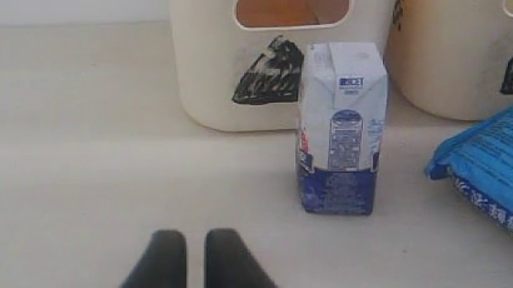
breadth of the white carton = 49mm
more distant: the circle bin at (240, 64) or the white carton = the circle bin
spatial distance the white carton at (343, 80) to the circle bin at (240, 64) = 113mm
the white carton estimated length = 109mm
